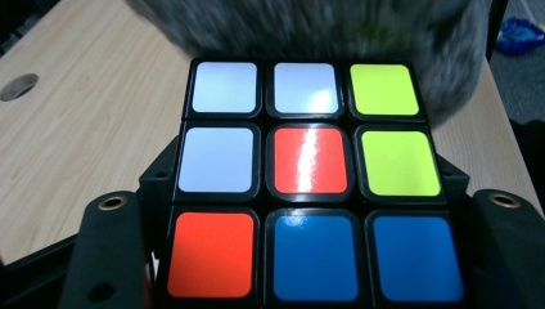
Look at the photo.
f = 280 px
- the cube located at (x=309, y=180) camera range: 7.0 centimetres.
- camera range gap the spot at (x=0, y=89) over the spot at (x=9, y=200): 10.6 centimetres.
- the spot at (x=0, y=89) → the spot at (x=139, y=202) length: 42.9 centimetres.
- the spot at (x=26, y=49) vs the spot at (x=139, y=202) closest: The spot at (x=139, y=202).
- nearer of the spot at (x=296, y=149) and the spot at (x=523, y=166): The spot at (x=296, y=149).
